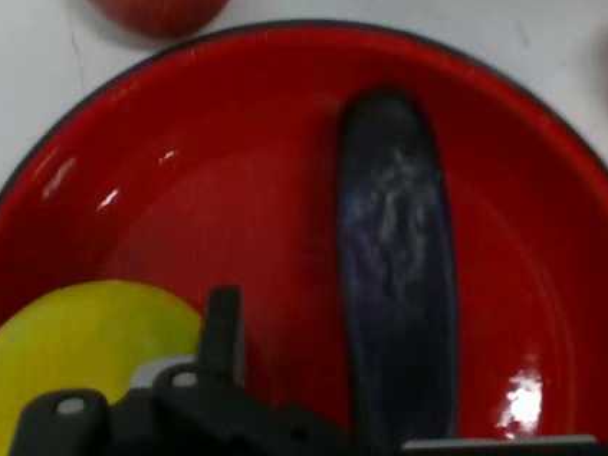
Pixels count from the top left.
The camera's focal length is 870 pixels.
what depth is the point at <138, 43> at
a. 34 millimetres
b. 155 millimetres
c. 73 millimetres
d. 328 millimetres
d
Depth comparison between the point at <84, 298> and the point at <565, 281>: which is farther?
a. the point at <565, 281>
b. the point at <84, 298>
a
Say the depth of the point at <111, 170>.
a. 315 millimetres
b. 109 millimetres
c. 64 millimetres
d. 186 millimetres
a
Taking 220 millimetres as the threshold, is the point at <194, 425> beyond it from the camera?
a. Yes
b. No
b
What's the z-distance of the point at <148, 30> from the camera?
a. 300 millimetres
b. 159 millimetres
a
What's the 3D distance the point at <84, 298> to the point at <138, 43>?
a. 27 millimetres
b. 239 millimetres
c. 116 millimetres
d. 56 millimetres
c
